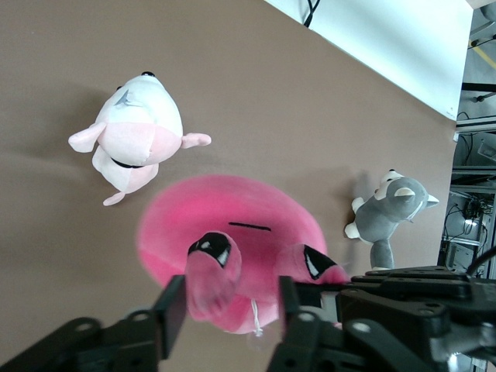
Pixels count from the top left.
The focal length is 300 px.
Does the end effector need a leftward or rightward shift to align with the pink toy located at [212, 240]?

Left.

Depth reading at the pink toy located at [212, 240] in inches? No need to be exact.

8 inches.

Using the camera on my hand, how far up or down is the pink toy located at [212, 240] from where I point in inches? No need to be exact.

Up 1 inch.

